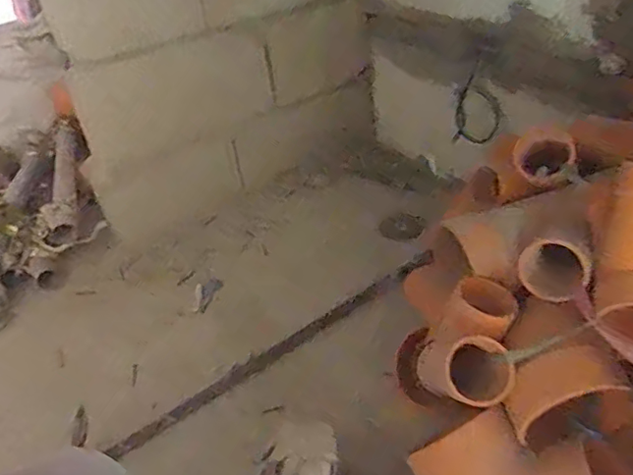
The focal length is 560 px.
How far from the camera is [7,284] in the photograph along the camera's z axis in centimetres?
109.8

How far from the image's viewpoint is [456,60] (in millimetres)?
1274

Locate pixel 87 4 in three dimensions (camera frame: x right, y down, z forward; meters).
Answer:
(-0.394, -0.403, 0.958)

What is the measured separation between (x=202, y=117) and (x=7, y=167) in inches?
26.82

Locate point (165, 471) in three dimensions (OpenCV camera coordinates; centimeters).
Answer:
(-21.7, 33.7, 79.9)

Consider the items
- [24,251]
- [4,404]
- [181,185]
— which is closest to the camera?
[4,404]

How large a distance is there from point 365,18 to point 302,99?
23.1 cm

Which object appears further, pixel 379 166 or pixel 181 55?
pixel 379 166

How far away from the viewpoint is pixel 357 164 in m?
1.36

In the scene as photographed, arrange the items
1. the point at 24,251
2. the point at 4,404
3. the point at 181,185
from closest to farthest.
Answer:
the point at 4,404 < the point at 24,251 < the point at 181,185

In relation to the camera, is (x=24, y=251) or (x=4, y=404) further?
(x=24, y=251)

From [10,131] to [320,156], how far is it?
38.31 inches

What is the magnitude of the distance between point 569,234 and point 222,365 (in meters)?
0.58

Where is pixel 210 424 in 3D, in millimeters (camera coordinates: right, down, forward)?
(-160, 283, 839)

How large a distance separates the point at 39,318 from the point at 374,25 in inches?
37.54

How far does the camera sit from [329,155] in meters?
1.36

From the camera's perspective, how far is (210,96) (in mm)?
1194

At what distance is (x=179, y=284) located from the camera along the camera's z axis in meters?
1.11

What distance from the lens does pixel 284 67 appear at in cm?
124.8

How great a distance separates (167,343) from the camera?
95.7 centimetres

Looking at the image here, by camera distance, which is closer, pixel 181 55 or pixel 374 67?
pixel 181 55

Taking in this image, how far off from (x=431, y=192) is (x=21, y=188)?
976 millimetres

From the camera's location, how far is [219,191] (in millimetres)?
1281
